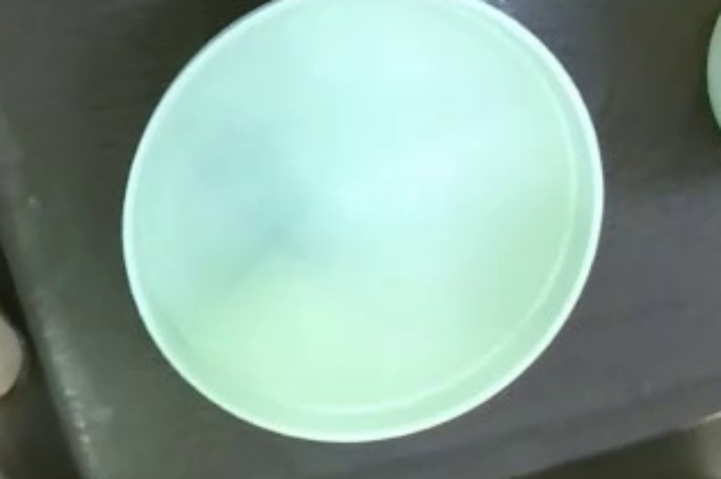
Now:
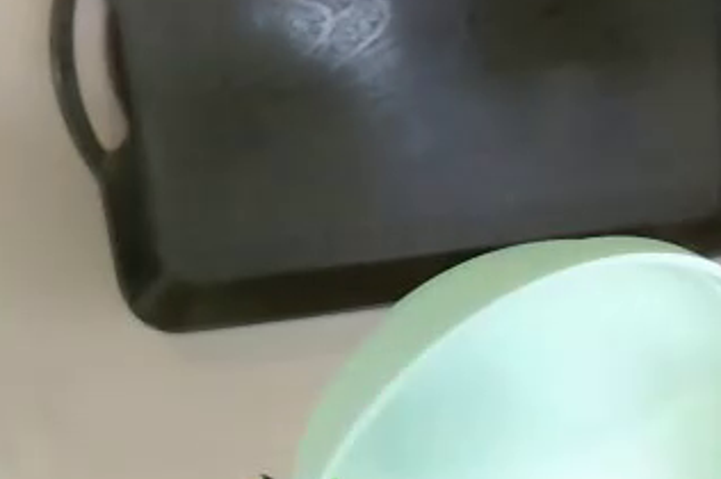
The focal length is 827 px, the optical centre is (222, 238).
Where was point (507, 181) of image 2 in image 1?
[675, 343]
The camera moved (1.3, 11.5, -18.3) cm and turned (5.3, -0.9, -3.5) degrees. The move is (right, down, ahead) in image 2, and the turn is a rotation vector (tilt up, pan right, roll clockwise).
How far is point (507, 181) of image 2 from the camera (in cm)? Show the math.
Match in image 1: (675, 343)
Lens distortion: too large to triangulate
Depth ≈ 47.2 cm
